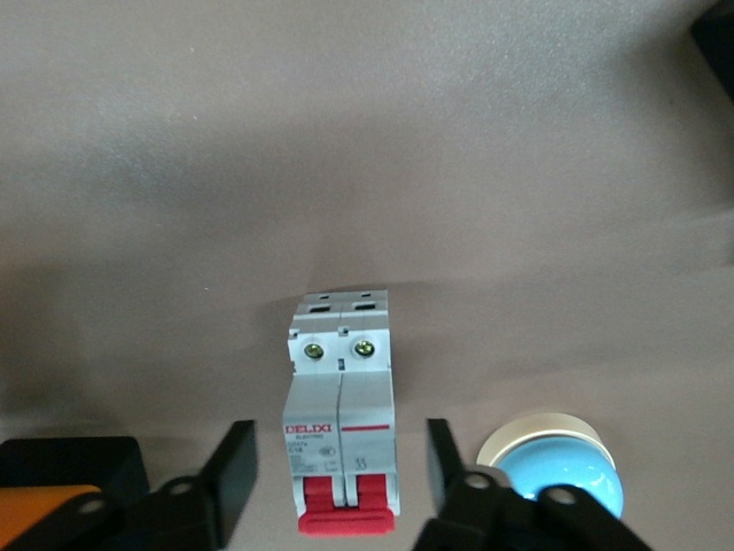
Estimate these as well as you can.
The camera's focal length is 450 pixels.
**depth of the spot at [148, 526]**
9.9 centimetres

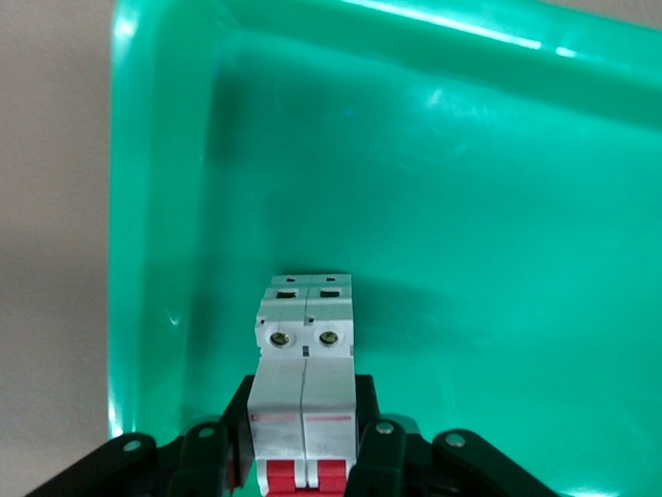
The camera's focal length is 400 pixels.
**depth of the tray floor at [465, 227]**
17.2 centimetres

